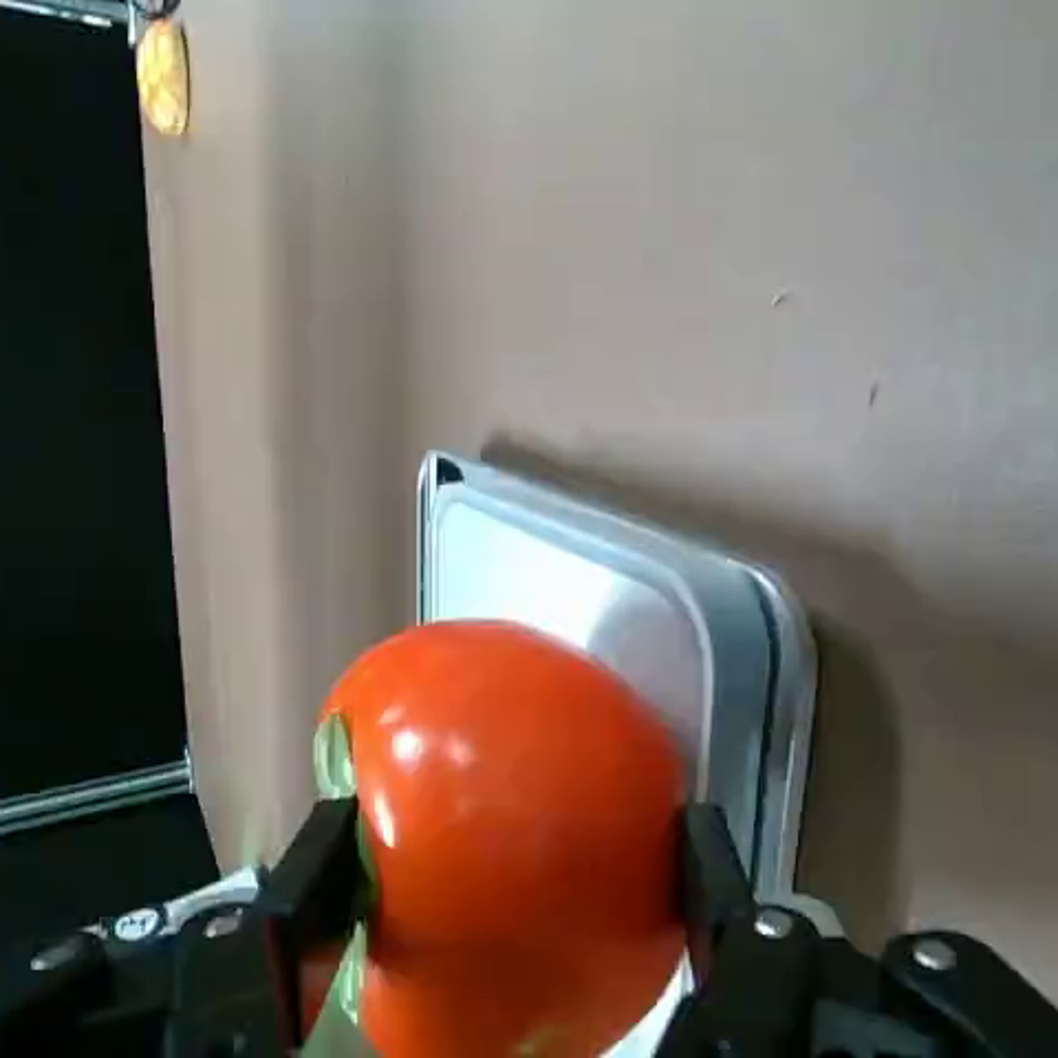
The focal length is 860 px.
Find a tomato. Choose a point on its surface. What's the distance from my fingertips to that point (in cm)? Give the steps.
Where the fingertips would meet: at (524, 831), depth ≈ 15.6 cm
Tomato: at (521, 825), depth ≈ 12.9 cm
Ahead = object depth - fingertip depth = 12.9 - 15.6 = -2.7 cm
Right of the fingertips ≈ 0.1 cm
Down from the fingertips ≈ -1.0 cm
Straight-line distance = √(ahead² + right² + down²) = √((-2.7)² + 0.1² + (-1.0)²) = 2.9 cm
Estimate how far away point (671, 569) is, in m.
0.17
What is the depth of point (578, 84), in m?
0.25
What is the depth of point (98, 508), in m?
1.15
